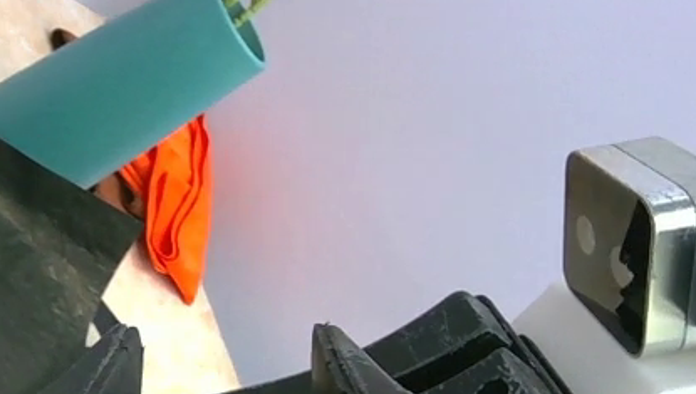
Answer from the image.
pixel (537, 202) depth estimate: 80.5 cm.
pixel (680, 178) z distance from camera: 17.6 cm.
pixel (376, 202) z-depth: 83.3 cm.
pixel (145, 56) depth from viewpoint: 44.4 cm.
